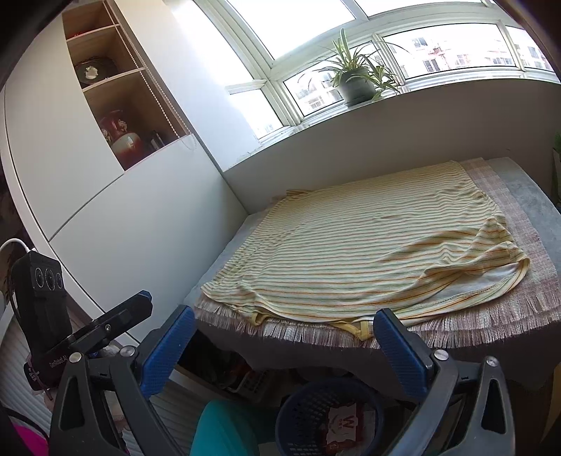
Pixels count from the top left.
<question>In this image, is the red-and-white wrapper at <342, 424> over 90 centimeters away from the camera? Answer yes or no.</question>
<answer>No</answer>
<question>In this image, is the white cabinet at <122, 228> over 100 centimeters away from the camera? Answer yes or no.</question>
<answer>No</answer>
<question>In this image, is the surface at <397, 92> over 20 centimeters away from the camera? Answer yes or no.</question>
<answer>Yes</answer>
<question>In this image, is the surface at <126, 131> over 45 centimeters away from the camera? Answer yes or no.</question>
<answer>Yes</answer>
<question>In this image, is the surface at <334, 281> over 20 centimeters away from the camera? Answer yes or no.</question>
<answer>Yes</answer>
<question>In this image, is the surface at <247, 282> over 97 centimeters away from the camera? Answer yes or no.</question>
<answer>No</answer>
